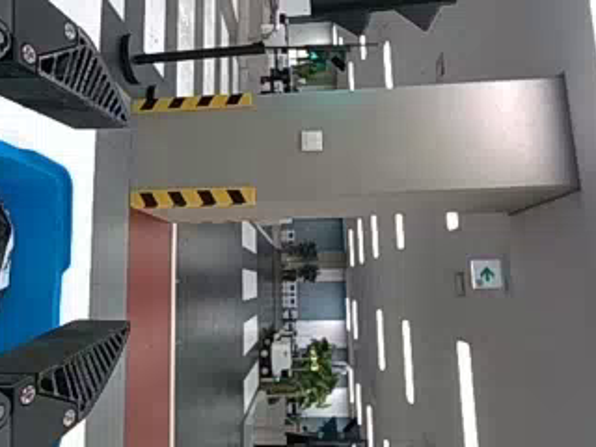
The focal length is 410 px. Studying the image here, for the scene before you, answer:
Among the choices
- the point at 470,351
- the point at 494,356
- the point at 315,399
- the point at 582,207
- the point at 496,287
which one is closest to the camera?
the point at 582,207

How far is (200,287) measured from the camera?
13.826 ft

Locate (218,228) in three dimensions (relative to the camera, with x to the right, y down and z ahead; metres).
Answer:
(-1.036, 0.060, 5.209)

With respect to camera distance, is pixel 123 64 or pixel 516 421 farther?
pixel 516 421

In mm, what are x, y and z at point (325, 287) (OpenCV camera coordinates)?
(766, 1887, 11983)

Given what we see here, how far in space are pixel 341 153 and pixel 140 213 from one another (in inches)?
59.37

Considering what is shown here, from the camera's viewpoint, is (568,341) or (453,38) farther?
(453,38)

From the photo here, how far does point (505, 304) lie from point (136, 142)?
307.9cm

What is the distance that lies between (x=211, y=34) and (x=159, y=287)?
3471 mm

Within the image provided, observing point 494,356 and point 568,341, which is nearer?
point 568,341

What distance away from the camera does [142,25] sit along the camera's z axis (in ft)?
9.314

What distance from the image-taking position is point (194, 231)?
411.6cm

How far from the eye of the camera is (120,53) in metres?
2.460

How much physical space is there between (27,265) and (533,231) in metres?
3.151

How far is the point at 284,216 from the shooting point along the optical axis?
3.064 meters

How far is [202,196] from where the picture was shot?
98.86 inches

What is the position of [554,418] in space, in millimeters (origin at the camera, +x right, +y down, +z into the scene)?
(1689, 1291, 2787)

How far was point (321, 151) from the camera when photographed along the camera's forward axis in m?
2.507

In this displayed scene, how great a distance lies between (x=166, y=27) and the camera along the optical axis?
3326mm

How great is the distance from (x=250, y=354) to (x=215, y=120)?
5939 mm

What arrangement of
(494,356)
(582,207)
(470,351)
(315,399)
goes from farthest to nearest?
(315,399) > (470,351) > (494,356) > (582,207)

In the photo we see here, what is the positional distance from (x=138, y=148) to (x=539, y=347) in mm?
3042

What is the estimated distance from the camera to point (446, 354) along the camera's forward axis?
4897 millimetres
